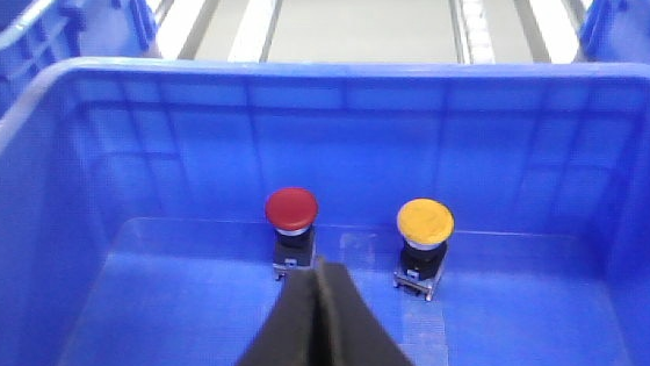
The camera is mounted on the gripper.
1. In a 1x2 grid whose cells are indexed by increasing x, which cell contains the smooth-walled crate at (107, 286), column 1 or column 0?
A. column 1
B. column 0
B. column 0
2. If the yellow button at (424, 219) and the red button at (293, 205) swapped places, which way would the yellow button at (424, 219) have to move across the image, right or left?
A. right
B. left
B. left
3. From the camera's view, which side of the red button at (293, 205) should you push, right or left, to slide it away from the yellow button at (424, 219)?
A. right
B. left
A. right
